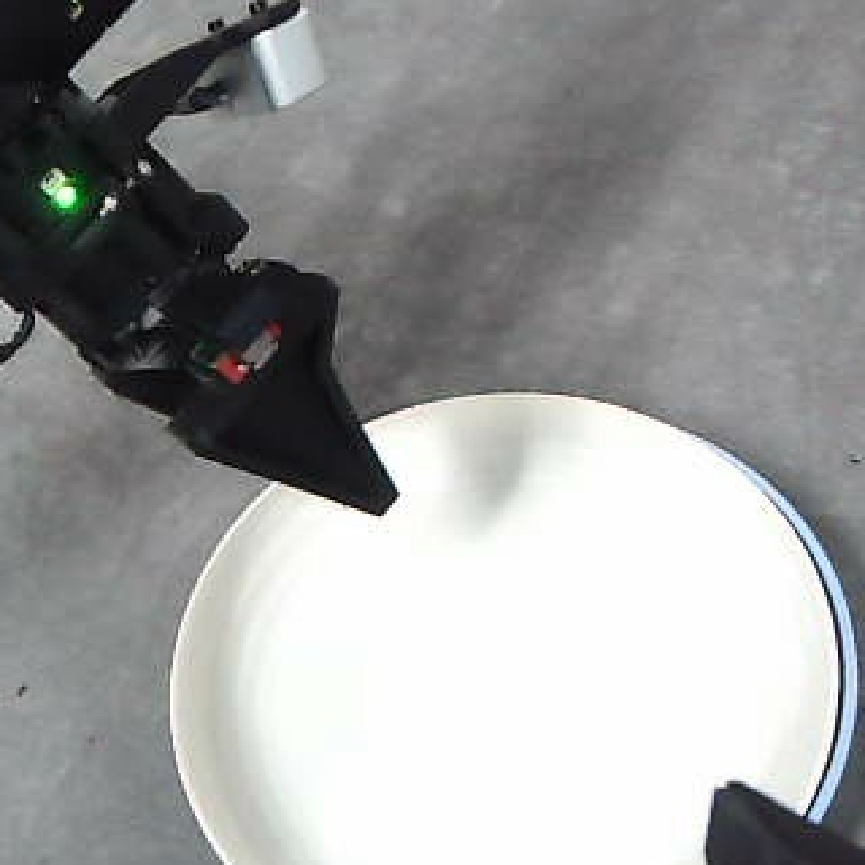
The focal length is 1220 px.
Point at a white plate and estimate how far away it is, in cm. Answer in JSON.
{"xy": [509, 701], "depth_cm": 39.6}
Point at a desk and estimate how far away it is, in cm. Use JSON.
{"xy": [725, 158], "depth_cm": 48.8}
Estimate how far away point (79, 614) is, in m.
0.491
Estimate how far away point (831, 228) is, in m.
0.452
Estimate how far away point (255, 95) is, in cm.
34.1
